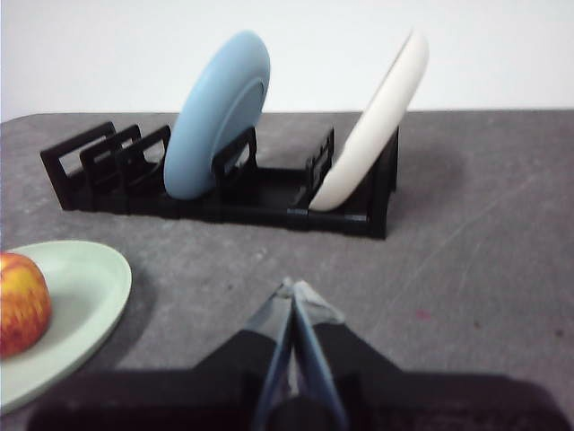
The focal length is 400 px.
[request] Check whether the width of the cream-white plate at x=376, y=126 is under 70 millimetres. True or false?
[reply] true
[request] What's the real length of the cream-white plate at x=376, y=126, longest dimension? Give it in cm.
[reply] It measures roughly 17.1 centimetres.
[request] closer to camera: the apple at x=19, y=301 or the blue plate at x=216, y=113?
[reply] The closer one is the apple.
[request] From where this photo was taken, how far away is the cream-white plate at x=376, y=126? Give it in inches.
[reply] It's about 12.7 inches away.
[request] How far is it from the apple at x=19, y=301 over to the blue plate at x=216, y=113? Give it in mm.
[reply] I get 214 millimetres.
